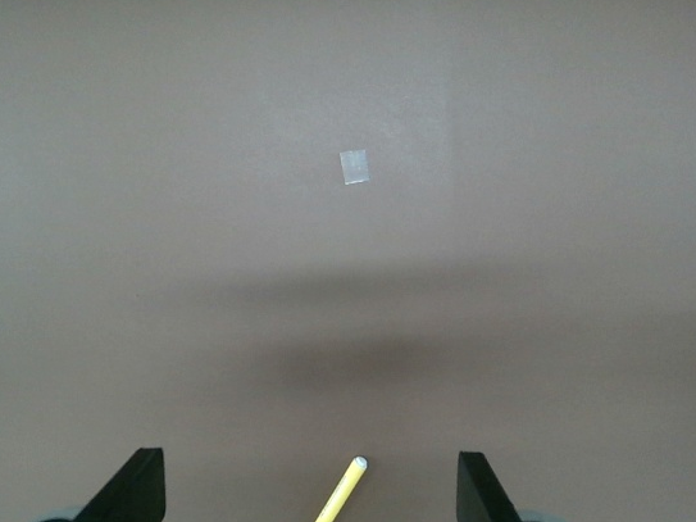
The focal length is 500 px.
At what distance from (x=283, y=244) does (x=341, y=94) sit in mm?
150

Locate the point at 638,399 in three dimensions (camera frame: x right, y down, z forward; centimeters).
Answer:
(29.2, 13.9, 49.4)

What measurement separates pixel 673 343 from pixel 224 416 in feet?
1.50

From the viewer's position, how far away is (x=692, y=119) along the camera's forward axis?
0.46 metres

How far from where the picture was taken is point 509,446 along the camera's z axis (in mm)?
505

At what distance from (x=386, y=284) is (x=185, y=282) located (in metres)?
0.20

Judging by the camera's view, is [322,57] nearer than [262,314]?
Yes

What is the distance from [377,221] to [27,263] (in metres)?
0.35

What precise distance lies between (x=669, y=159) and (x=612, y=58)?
108 millimetres

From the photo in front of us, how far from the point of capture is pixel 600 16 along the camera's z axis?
1.463ft

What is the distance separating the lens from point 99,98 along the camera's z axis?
47.0 centimetres

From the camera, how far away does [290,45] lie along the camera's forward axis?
458 millimetres

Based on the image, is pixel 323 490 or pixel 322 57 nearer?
pixel 322 57

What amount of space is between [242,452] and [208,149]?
1.020 ft

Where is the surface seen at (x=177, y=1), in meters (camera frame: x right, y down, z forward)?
(-0.156, -0.237, 0.456)

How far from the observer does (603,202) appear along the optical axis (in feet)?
1.54

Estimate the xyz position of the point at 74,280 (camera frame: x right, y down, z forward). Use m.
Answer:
(-0.276, 0.020, 0.496)

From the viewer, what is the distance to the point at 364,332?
1.618 feet

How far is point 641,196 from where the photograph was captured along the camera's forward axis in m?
0.47

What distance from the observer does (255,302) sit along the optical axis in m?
0.49
